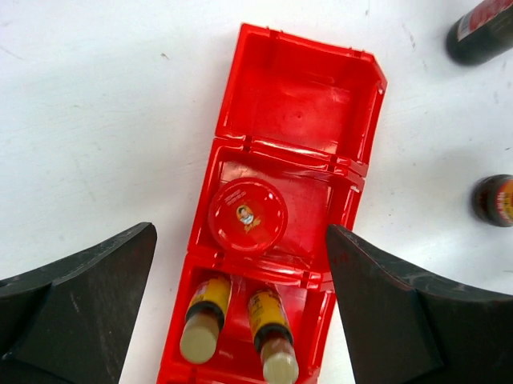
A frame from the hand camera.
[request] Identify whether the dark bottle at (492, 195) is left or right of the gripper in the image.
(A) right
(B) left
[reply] A
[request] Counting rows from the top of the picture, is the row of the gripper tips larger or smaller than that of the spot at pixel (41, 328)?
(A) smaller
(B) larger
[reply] A
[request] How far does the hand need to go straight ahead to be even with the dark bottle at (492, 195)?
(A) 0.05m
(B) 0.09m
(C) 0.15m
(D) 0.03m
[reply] C
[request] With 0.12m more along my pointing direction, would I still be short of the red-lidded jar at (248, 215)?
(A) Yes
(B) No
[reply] B
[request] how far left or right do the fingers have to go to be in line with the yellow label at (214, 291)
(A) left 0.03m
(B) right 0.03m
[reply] A
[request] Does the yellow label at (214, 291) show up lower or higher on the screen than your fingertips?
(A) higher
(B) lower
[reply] B
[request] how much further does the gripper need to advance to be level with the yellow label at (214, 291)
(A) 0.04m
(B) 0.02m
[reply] A
